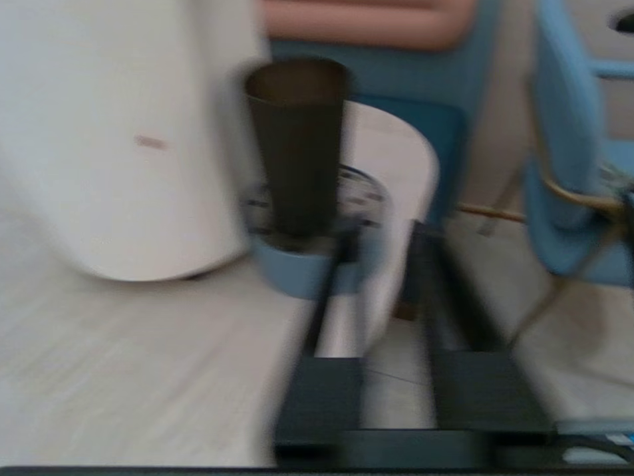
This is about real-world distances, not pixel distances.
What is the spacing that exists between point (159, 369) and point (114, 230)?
0.107 metres

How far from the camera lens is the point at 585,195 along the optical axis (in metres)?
0.721

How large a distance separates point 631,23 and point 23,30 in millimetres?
439

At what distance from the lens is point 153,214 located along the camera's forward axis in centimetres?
32.0

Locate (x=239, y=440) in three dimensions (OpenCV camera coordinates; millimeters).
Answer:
(-49, 128, 274)

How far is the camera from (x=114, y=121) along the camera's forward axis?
0.270 m

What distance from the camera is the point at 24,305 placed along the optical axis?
374mm

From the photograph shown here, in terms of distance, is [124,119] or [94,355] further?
[94,355]

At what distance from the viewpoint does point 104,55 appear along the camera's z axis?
24.5cm

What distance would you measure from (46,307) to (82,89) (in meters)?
0.205

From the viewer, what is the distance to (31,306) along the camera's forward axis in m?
0.373

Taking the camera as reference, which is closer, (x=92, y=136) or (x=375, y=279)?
(x=92, y=136)

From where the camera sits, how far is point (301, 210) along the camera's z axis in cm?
31.8

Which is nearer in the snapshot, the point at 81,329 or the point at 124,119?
the point at 124,119

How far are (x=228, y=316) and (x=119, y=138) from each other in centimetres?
15.0

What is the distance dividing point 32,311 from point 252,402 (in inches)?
8.35

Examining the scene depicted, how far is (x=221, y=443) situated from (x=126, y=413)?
0.071 m

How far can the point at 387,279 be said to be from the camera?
0.358m

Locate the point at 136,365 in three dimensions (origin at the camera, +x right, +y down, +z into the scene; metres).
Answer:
(-0.130, 0.093, 0.321)

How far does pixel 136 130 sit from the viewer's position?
0.276 metres

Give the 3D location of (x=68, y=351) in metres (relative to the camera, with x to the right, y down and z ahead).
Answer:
(-0.186, 0.085, 0.335)
